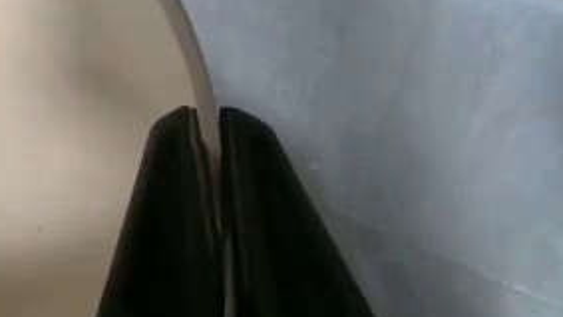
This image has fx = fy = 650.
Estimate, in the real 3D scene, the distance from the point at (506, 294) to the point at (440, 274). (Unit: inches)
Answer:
Roughly 2.5 inches.
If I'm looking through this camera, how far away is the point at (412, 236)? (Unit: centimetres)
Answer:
Maybe 70.8 centimetres.
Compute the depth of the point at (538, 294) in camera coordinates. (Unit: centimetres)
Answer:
Its depth is about 70.0 centimetres.
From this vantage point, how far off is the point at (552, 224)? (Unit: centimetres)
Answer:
It's about 69.2 centimetres away.
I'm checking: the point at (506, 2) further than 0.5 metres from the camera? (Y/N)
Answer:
Y.
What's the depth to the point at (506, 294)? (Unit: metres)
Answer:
0.703 metres.
